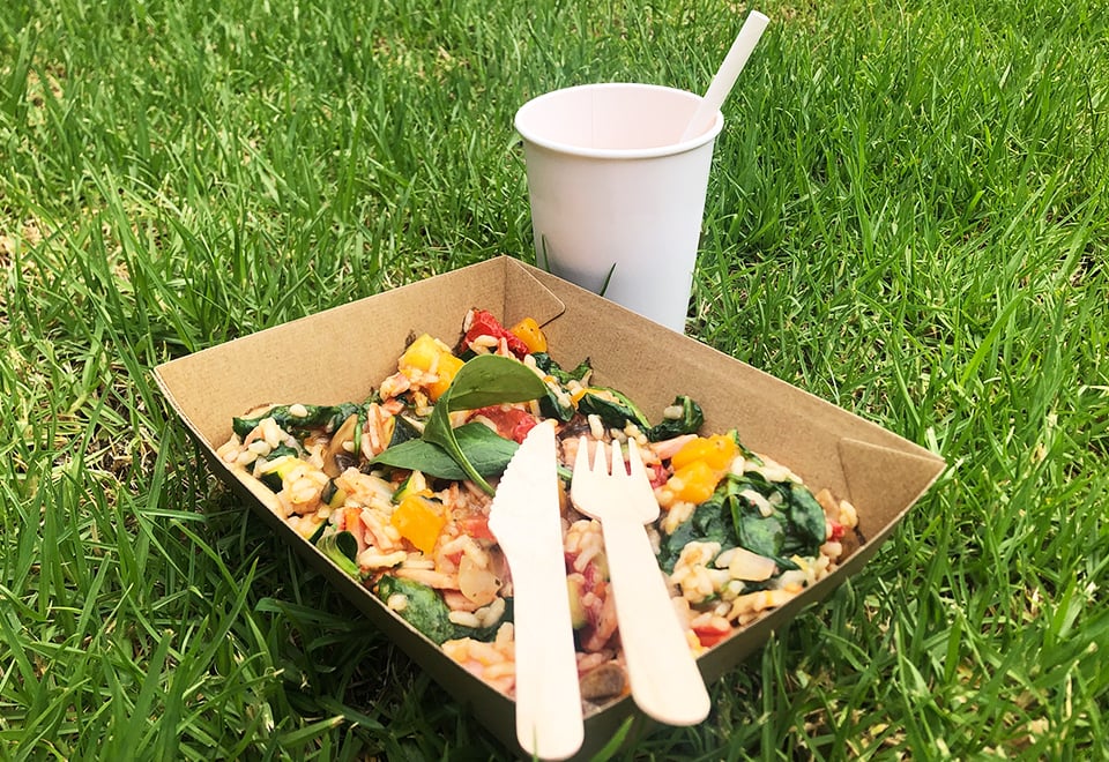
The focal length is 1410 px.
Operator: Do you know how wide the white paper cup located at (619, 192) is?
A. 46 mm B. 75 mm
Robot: B.
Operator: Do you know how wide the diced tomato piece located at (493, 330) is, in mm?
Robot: 16 mm
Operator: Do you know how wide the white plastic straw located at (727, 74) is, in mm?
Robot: 7 mm
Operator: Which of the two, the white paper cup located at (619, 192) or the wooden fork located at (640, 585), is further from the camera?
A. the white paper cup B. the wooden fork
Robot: A.
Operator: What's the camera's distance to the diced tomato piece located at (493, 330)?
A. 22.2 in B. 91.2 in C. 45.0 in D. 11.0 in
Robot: A.
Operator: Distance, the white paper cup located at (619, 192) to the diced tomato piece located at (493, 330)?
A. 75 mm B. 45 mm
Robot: A.
